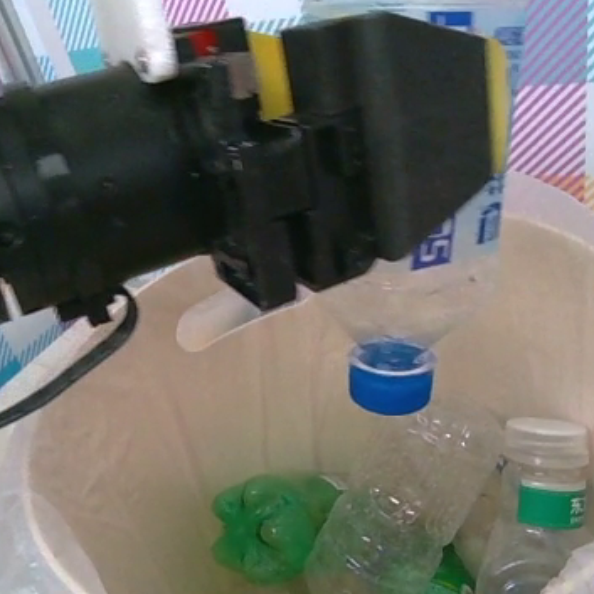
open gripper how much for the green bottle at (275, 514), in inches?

2.5 inches

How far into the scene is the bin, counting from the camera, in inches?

14.0 inches

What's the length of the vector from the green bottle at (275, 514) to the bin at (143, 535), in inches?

2.9 inches

